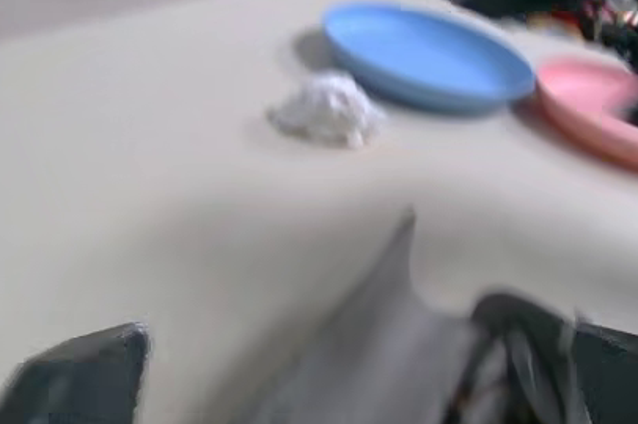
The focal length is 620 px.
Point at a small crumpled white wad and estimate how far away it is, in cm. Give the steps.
Pixel: (326, 110)
Edge pixels: (299, 88), (357, 147)
Apparent size = √((357 − 299)² + (147 − 88)²) = 83 px
Actual size ≈ 5.4 cm
Depth = focal length × actual size / apparent size = 620 × 5.4 / 83 = 40.3 cm
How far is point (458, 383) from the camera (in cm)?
26.0
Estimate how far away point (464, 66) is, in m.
0.567
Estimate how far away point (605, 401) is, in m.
0.090
